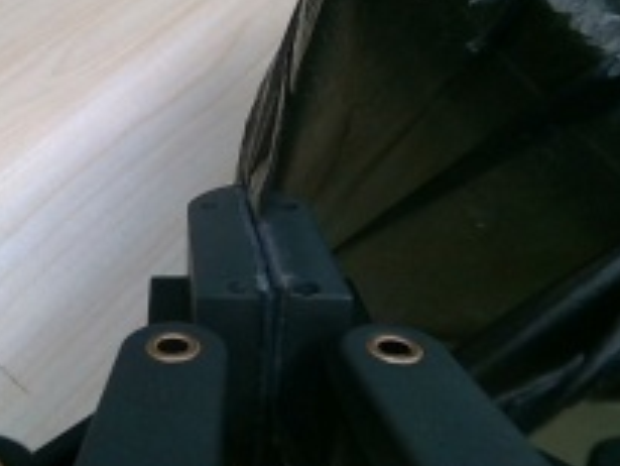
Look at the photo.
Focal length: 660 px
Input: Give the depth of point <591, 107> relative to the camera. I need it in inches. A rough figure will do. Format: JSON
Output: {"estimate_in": 4}
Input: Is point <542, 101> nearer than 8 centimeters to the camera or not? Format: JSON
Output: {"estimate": false}
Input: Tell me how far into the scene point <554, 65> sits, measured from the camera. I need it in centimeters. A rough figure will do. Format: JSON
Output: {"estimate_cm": 11}
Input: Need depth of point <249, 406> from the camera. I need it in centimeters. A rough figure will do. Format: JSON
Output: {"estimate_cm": 8}
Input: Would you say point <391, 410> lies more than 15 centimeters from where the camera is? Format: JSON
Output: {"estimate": false}
